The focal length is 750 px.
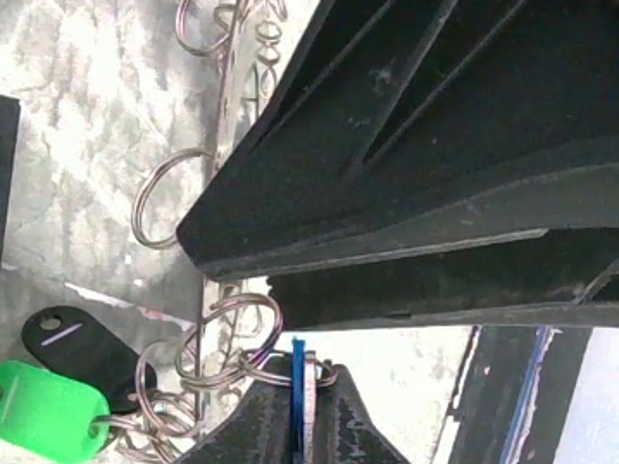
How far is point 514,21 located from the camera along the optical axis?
109mm

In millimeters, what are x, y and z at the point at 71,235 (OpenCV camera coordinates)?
(-74, 1, 238)

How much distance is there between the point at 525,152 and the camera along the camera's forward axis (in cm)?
10.0

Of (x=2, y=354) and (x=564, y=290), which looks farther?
(x=2, y=354)

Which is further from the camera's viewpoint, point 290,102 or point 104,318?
point 104,318

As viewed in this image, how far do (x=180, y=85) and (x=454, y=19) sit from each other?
0.166m

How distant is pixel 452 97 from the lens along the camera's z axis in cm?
11.1

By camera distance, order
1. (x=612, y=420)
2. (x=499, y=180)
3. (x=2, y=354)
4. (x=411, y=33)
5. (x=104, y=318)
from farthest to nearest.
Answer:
(x=612, y=420) > (x=104, y=318) > (x=2, y=354) > (x=411, y=33) > (x=499, y=180)

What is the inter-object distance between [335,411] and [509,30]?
0.061 m

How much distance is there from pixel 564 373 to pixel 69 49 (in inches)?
13.65

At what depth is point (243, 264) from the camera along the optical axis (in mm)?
126

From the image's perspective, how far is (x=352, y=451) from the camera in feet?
0.306

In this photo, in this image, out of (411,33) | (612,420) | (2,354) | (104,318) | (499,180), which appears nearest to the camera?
(499,180)

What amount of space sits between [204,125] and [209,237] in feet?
0.468

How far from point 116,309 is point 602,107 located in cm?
18.9

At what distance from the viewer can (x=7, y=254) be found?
0.226m

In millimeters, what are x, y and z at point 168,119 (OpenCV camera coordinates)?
(-47, -37, 257)

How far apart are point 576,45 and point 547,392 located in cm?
37.1

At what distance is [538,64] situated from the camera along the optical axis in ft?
0.343

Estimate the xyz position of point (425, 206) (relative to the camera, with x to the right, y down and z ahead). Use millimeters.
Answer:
(16, -3, 103)

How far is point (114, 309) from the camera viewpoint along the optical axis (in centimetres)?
25.0

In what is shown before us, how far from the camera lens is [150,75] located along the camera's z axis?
25.1 centimetres
